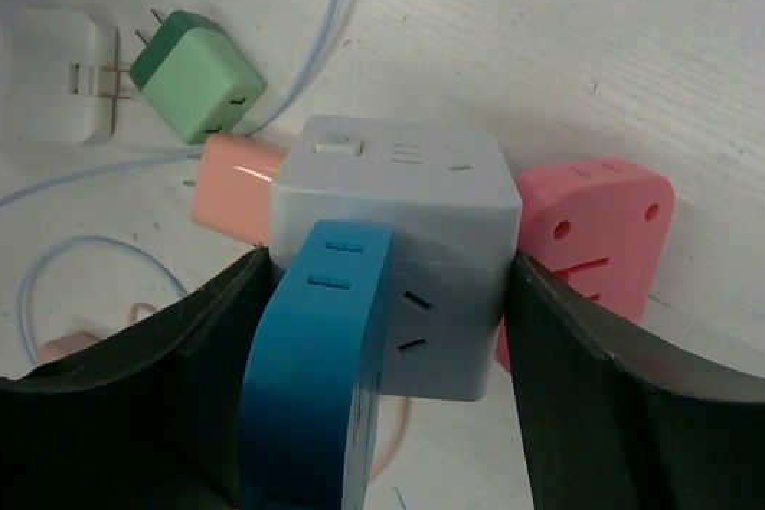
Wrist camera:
Determine the physical width of the green adapter at pixel (x=192, y=75).
[A] 5 centimetres
[B] 50 centimetres
[C] 11 centimetres
[D] 23 centimetres
[A] 5 centimetres
How far is the pink plug at pixel (x=595, y=216) from the green adapter at pixel (x=192, y=75)?
[A] 9 centimetres
[B] 32 centimetres
[C] 59 centimetres
[D] 17 centimetres
[D] 17 centimetres
